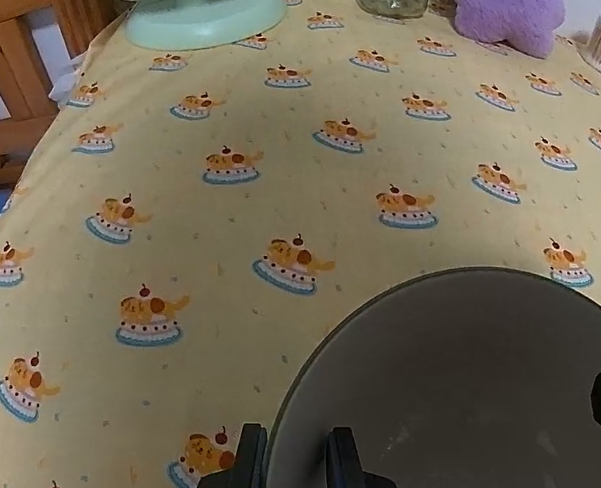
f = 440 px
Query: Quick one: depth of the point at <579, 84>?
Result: 405 mm
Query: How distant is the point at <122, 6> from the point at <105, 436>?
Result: 559 mm
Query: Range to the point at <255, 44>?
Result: 393 mm
